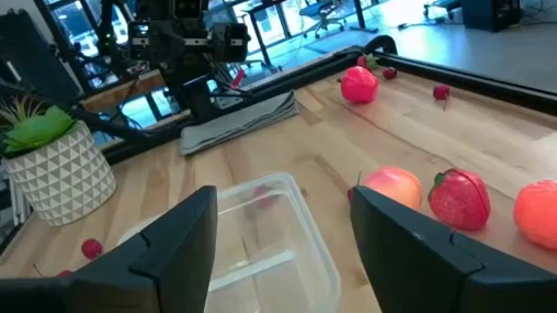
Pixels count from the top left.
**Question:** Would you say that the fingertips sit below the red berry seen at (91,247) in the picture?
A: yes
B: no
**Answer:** B

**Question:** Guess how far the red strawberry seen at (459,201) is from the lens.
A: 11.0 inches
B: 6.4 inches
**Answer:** A

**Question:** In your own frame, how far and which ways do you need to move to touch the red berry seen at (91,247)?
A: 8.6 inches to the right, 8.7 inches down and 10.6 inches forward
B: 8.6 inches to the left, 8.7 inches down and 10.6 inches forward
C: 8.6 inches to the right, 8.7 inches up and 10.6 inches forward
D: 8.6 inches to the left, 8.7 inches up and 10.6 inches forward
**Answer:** B

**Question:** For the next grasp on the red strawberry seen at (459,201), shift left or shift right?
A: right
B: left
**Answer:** A

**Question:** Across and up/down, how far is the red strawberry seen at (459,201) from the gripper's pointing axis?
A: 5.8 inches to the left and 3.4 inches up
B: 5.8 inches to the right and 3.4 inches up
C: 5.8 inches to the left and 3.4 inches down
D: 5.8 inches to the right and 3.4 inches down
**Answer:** D

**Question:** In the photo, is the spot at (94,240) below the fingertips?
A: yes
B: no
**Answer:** A

